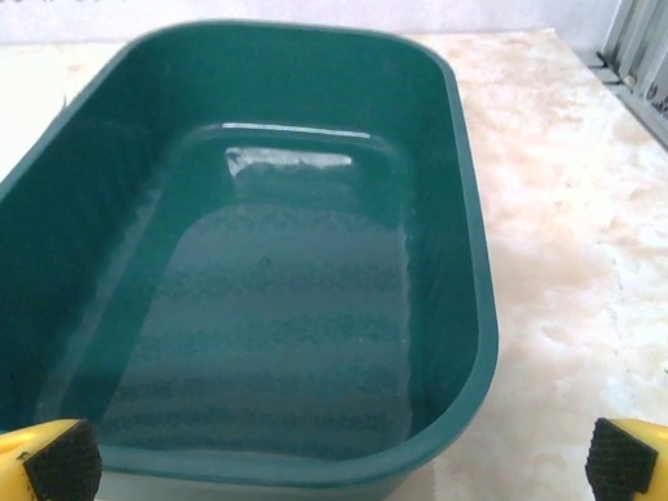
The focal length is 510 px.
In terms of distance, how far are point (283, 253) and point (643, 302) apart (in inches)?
6.68

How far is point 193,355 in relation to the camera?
0.677ft

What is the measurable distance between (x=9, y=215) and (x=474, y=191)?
164 millimetres

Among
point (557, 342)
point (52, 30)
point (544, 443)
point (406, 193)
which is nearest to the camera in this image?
point (544, 443)

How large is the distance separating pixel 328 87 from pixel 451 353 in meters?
0.192

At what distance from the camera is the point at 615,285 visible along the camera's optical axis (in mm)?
239

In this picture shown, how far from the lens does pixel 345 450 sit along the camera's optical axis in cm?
17.9

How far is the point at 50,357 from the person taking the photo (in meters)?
0.196

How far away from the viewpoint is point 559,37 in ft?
1.485

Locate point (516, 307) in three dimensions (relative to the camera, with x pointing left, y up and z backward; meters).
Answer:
(-0.082, -0.026, -0.229)

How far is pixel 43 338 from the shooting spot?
0.195 meters

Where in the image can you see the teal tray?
[253, 273]

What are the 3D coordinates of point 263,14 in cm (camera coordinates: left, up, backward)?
(5.8, 19.4, -42.2)

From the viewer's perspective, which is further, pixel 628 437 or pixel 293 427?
pixel 293 427

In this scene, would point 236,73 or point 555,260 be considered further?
point 236,73

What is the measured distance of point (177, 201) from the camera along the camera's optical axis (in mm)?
275

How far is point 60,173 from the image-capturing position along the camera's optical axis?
207 mm

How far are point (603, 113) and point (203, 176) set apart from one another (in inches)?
10.78
